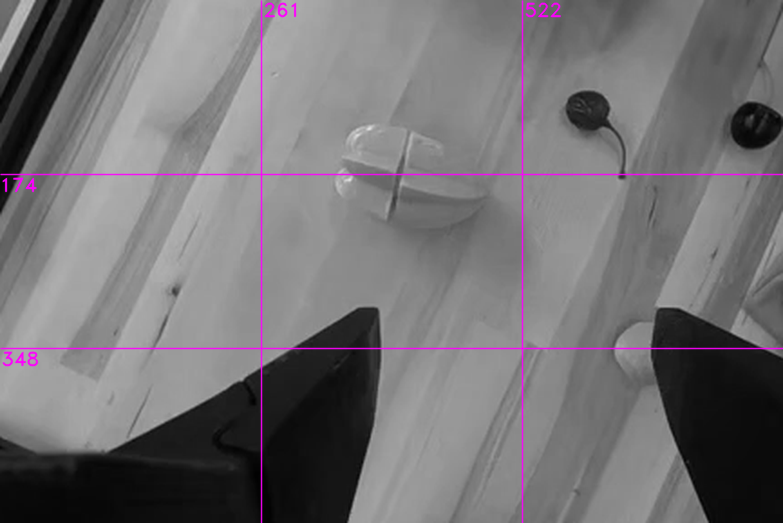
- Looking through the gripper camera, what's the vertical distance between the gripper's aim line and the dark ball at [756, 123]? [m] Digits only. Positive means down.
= -0.006
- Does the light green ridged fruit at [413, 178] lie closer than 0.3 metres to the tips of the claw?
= Yes.
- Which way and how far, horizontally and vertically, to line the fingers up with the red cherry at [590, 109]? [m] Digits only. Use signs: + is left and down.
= (-0.051, -0.012)
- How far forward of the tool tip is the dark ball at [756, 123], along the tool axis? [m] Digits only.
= 0.217
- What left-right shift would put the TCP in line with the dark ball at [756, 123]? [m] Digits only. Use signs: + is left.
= -0.139
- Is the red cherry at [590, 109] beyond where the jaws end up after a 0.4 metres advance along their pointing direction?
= No.
